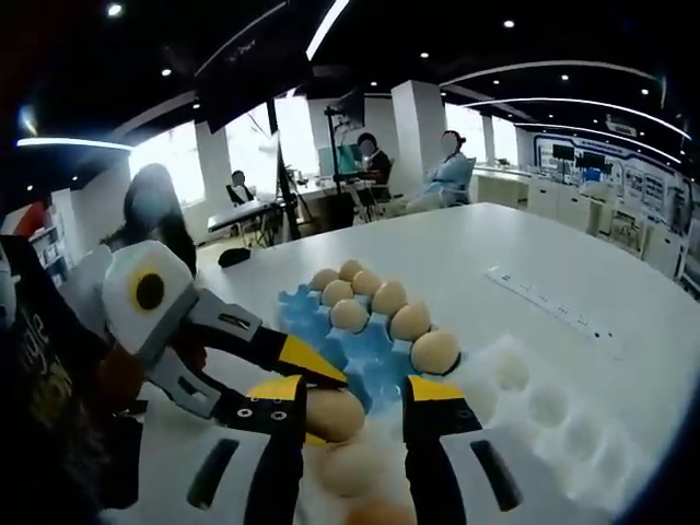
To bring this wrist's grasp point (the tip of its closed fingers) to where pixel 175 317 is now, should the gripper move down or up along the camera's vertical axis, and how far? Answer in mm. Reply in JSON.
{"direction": "up", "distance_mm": 23}

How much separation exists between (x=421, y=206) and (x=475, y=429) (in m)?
1.974

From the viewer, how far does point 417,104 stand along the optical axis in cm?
329.0

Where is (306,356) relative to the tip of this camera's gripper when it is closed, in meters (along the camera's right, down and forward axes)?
(-0.042, 0.000, 0.013)

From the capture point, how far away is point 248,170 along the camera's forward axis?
12.534ft

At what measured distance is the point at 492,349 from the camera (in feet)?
0.604

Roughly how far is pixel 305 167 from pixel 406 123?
6.999 ft

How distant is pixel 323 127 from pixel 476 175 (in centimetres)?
308.4

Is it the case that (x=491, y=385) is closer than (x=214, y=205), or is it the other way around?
(x=491, y=385)

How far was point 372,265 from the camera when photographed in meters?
0.459

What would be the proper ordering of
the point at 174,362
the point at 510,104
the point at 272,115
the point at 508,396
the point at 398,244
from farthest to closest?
the point at 510,104 → the point at 272,115 → the point at 398,244 → the point at 508,396 → the point at 174,362

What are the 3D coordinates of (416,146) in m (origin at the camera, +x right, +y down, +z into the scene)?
(1.142, -2.290, 3.674)

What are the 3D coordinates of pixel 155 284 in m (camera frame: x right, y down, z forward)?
(-0.127, 0.009, 0.107)

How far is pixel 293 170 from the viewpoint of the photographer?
10.304 feet

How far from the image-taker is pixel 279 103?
3.417 meters

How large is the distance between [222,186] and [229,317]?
15.233 feet

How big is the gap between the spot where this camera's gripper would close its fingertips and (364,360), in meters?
0.079

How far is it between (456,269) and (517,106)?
23.001 feet

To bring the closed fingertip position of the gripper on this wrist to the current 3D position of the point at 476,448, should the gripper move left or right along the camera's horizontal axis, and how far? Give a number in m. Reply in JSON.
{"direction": "right", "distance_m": 0.023}

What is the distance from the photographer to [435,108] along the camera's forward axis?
345.4 centimetres

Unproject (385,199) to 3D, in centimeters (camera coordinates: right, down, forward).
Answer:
(36.8, -82.8, 257.1)

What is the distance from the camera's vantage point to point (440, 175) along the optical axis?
6.074 feet

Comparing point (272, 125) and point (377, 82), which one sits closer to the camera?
point (272, 125)

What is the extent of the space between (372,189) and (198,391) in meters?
2.526

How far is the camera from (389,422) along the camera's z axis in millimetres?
141

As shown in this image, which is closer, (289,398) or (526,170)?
(289,398)

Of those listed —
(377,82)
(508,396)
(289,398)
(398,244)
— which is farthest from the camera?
(377,82)
